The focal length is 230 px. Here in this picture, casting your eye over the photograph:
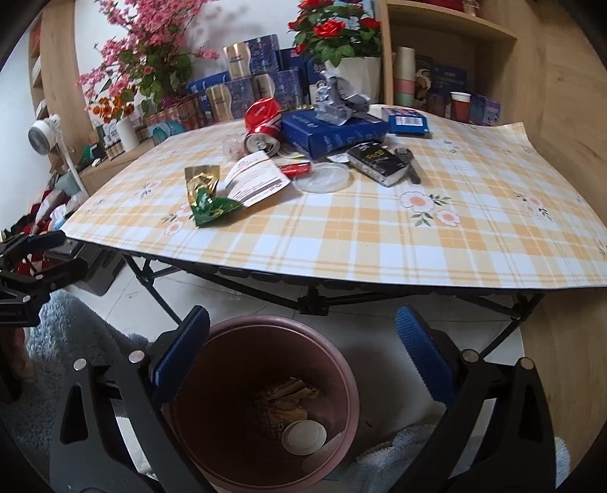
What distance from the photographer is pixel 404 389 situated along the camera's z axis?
0.483 metres

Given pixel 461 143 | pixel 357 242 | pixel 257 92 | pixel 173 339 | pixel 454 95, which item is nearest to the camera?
pixel 173 339

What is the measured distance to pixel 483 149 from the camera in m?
0.339

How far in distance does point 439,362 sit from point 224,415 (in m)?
0.437

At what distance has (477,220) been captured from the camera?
19.4 centimetres

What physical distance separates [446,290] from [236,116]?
0.949 metres

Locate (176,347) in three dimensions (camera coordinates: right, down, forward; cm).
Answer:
(-4.8, 3.9, 7.2)

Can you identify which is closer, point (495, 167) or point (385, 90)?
point (495, 167)

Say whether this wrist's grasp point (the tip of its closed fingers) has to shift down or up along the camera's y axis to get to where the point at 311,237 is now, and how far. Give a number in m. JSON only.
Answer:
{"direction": "up", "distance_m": 0.042}

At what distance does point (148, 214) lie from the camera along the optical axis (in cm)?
28.0

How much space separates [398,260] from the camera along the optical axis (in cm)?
17.2

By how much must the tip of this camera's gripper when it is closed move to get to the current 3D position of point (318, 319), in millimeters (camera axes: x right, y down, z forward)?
(42, 193, 553)

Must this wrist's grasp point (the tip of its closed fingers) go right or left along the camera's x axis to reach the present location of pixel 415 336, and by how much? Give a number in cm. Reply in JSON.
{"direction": "right", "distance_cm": 4.7}

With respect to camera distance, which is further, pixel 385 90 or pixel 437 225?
pixel 385 90

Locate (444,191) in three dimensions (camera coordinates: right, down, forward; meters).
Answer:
(0.166, -0.061, 0.236)

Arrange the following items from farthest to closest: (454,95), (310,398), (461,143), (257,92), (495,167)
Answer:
(257,92) > (454,95) > (310,398) > (461,143) > (495,167)

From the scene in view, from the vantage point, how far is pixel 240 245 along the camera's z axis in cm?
20.6

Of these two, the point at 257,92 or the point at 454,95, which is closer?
the point at 454,95

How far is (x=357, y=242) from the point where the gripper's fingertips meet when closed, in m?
0.086

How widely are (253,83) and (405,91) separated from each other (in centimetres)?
55.5

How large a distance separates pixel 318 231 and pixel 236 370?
317 mm

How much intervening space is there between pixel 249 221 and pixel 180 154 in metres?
0.389

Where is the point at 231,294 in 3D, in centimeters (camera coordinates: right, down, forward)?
(-25.4, 18.0, 78.7)

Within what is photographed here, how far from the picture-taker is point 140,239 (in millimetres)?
237

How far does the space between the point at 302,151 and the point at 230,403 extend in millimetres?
462

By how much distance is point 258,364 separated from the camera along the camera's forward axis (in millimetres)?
387

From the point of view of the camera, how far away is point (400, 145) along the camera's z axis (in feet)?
1.148
